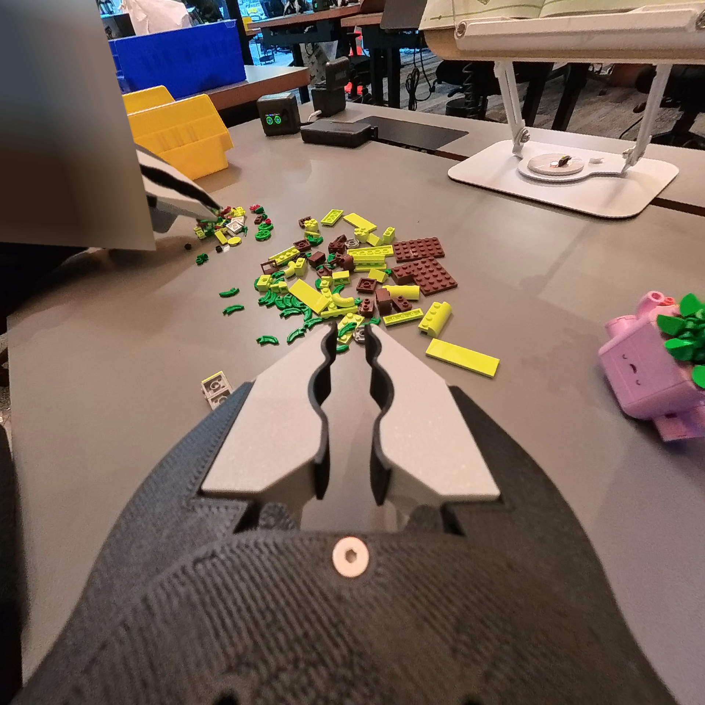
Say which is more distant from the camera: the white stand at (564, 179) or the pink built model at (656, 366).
the white stand

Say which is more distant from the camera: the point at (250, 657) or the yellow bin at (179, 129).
the yellow bin at (179, 129)

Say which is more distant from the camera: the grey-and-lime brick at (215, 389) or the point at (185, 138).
the point at (185, 138)

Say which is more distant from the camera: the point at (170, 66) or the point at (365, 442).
the point at (170, 66)

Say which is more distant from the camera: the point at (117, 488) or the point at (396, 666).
the point at (117, 488)

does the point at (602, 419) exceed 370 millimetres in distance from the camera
no

